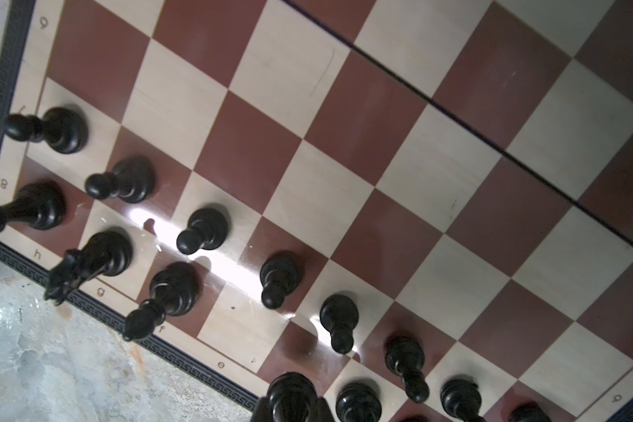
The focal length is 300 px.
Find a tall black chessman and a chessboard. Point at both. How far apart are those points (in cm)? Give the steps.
Tall black chessman: pixel (38, 207), depth: about 11.5 cm
Chessboard: pixel (276, 130), depth: about 10.8 cm
Gap across the image: about 9.6 cm
Depth gap = 11.5 - 10.8 = 0.7 cm
Straight-line distance = sqrt(gap across the image^2 + depth gap^2) = sqrt(9.6^2 + 0.7^2) = 9.6 cm
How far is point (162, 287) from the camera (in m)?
0.118
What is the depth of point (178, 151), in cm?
11.3
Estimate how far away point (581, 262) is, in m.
0.110
